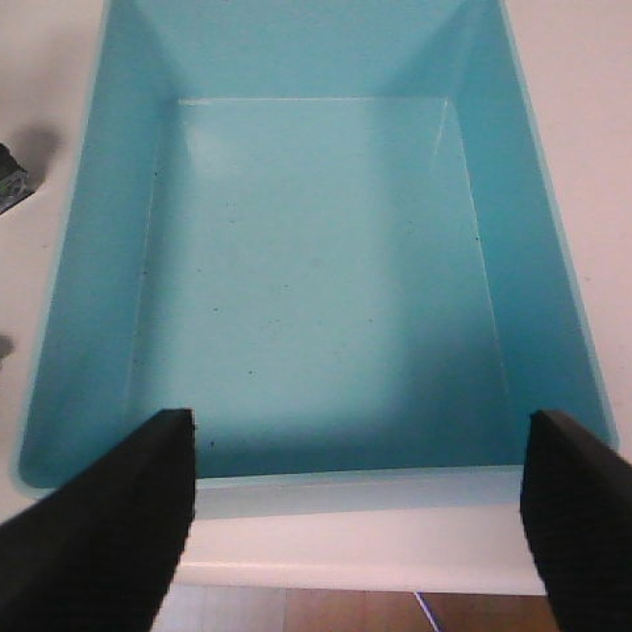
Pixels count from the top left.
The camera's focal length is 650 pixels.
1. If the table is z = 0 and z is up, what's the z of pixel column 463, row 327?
Its height is 0 millimeters.
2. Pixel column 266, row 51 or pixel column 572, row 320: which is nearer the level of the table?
Pixel column 266, row 51 is lower.
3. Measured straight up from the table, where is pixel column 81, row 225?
Its height is 81 millimeters.
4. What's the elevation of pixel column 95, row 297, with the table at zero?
It's 54 millimeters up.
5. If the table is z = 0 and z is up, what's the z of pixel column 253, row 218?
Its height is 0 millimeters.
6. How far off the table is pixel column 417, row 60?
Its height is 35 millimeters.
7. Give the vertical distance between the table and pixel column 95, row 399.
Its height is 37 millimeters.
